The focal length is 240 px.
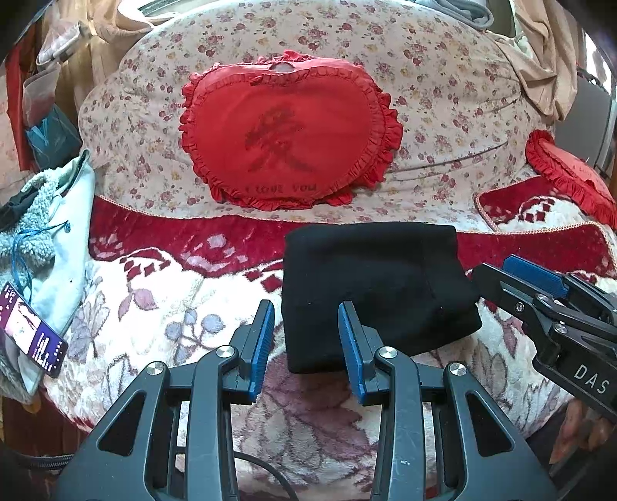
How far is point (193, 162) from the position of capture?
0.457 m

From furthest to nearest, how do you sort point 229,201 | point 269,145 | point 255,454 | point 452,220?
1. point 229,201
2. point 452,220
3. point 269,145
4. point 255,454

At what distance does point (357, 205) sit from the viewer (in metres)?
0.478

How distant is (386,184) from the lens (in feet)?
1.662

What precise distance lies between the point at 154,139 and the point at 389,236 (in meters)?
0.594

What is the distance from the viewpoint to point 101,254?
0.338 m

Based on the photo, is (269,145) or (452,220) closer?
(269,145)

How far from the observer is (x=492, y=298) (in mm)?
100

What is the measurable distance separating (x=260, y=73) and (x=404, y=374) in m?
0.449

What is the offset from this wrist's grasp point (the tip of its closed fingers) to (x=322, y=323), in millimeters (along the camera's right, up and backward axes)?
(15, -26, -65)

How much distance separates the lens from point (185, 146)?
1.441ft

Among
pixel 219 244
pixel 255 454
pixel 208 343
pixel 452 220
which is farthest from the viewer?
pixel 452 220

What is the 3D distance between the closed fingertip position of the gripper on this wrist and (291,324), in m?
0.078

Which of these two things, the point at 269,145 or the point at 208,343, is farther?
the point at 269,145

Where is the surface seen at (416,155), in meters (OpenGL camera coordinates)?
(0.256, 0.224, -0.473)

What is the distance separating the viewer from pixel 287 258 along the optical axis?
24.4 centimetres

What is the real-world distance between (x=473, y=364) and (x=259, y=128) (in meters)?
0.466

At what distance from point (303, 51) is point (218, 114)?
0.870 feet

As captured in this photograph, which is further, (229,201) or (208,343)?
(229,201)

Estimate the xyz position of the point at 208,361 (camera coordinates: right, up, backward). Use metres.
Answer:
(-0.034, -0.038, -0.072)

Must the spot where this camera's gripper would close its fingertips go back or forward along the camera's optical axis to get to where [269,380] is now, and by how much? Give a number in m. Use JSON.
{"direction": "forward", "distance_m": 0.079}

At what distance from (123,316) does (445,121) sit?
2.524ft

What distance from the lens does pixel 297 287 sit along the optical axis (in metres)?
0.221

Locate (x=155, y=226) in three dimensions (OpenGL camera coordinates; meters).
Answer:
(-0.288, 0.051, -0.390)

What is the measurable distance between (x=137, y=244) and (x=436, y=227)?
0.472 metres

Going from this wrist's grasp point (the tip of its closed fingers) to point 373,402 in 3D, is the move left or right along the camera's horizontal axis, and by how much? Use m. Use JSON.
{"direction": "right", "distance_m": 0.023}

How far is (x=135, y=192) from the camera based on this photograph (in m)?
0.477
